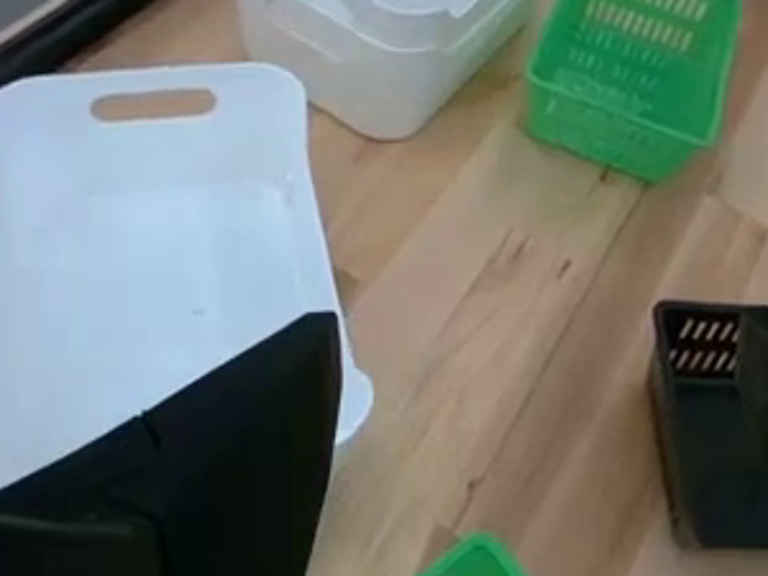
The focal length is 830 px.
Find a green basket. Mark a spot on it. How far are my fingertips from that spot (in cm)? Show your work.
Where the fingertips would meet: at (540, 347), depth ≈ 11.0 cm
Green basket: at (636, 52), depth ≈ 58.3 cm
Forward = object depth - fingertip depth = 58.3 - 11.0 = 47.3 cm
Right of the fingertips ≈ 11.1 cm
Down from the fingertips ≈ -12.5 cm
Total distance = √(forward² + right² + down²) = √(47.3² + 11.1² + (-12.5)²) = 50.2 cm
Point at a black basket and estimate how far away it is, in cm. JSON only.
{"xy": [720, 497], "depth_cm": 39.6}
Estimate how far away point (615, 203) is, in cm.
49.7
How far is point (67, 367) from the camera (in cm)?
37.4
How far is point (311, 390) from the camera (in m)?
0.089
